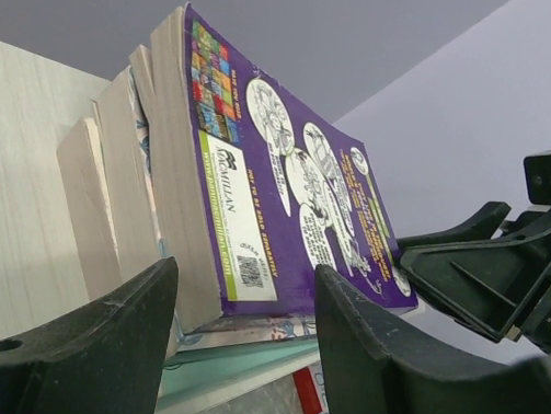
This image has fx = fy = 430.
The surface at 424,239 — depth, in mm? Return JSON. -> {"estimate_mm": 331}
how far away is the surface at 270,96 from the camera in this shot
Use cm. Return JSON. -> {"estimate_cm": 23.2}
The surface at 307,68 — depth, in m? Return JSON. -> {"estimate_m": 0.686}
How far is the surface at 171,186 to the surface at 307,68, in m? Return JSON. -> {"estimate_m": 0.570}
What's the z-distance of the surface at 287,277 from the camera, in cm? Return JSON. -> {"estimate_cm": 18.0}
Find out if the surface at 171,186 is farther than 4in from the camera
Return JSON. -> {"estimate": true}
